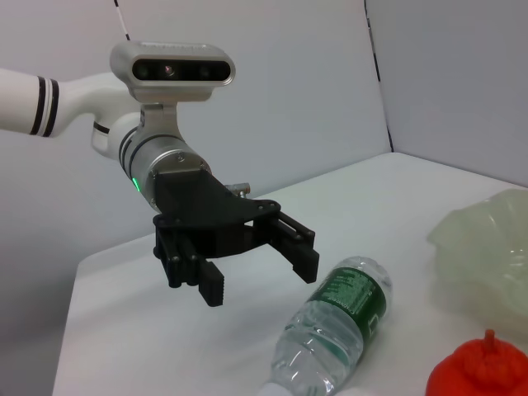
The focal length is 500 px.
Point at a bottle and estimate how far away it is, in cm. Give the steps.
Pixel: (319, 346)
Opposite edges: (294, 315), (360, 354)
Size in the image = sqrt((360 - 294)^2 + (354 - 315)^2) = 77 px
Real size ≈ 5.8 cm
Depth = focal length * real size / size in the image = 500 * 5.8 / 77 = 37.7 cm
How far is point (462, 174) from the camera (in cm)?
74.7
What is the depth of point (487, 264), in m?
0.47
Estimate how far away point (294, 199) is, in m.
0.83
